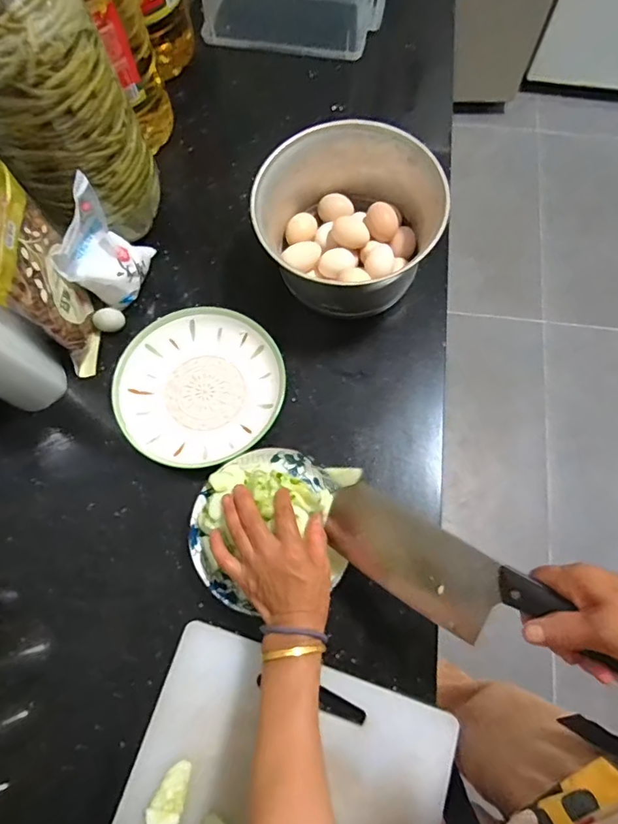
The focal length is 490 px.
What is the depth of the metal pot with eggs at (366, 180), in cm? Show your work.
Endpoints: (250, 217), (449, 217)
Actual size ≈ 24.6 cm
Size in the image = 449 - 250 = 199 px
Distance from the camera = focal length × actual size / size in the image = 490 × 24.6 / 199 = 60.6 cm
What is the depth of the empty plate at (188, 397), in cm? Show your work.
Endpoints: (110, 390), (286, 389)
Actual size ≈ 21.5 cm
Size in the image = √((286 - 110)² + (390 - 389)²) = 176 px
Distance from the camera = focal length × actual size / size in the image = 490 × 21.5 / 176 = 59.9 cm
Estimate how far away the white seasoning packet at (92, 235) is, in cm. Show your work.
Endpoints: (77, 171), (122, 310)
Actual size ≈ 17.8 cm
Size in the image = √((122 - 77)² + (310 - 171)²) = 146 px
Distance from the camera = focal length × actual size / size in the image = 490 × 17.8 / 146 = 59.7 cm
